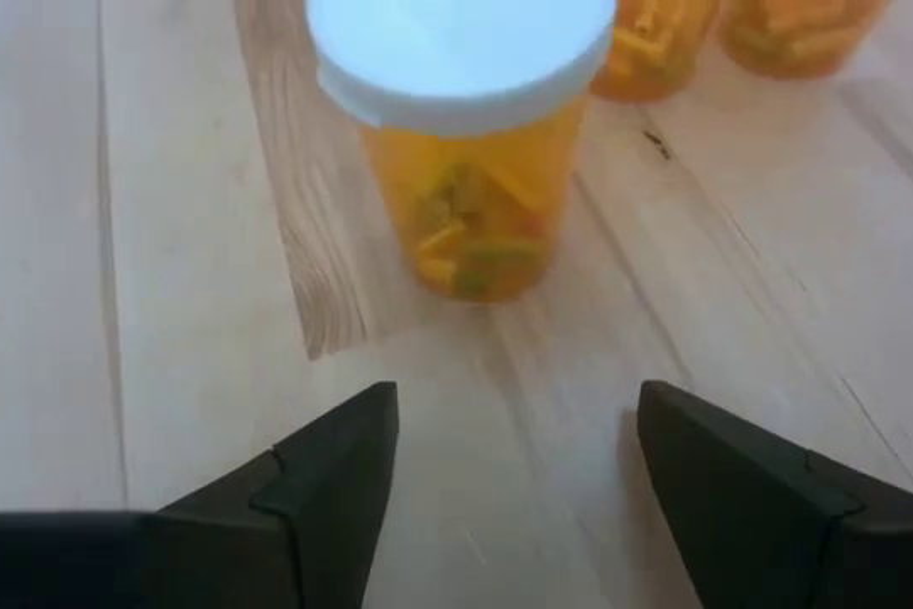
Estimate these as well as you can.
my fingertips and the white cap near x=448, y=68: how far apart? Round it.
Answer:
6 centimetres
